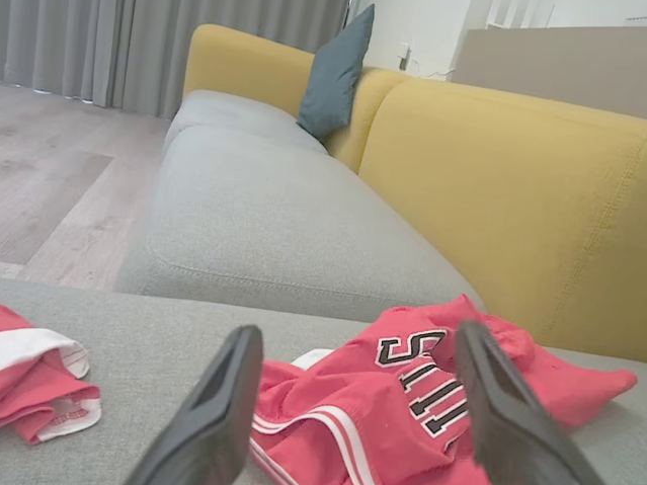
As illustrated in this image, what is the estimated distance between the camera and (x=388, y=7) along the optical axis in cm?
282.3

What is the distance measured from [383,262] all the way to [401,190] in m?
0.611

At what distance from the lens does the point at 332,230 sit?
82.3 centimetres

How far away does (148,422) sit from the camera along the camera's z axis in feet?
0.968

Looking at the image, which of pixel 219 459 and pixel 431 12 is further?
pixel 431 12

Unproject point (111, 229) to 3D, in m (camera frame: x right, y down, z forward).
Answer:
(-0.639, -0.037, 1.548)

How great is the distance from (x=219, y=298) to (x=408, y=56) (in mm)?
2044

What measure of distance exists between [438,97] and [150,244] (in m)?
0.905

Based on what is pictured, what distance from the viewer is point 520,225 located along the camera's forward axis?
0.823 meters

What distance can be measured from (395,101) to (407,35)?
1046 millimetres

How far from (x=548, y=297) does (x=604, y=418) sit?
33.5 centimetres

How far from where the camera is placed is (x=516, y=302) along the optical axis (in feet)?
2.595

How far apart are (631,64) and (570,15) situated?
0.757 metres

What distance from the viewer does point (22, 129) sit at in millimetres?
2390

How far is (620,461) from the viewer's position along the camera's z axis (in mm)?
366

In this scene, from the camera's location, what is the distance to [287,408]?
0.311m

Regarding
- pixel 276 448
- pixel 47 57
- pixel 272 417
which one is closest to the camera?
pixel 276 448

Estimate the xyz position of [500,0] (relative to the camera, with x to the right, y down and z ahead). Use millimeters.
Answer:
(651, -886, 1858)

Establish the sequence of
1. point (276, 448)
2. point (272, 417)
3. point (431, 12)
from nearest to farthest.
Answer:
point (276, 448), point (272, 417), point (431, 12)

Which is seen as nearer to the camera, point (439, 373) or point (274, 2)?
point (439, 373)

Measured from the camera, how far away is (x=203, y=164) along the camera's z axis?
41.45 inches

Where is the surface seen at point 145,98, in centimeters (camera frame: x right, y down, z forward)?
(-121.6, -97.8, 357.8)

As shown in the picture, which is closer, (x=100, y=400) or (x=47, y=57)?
(x=100, y=400)
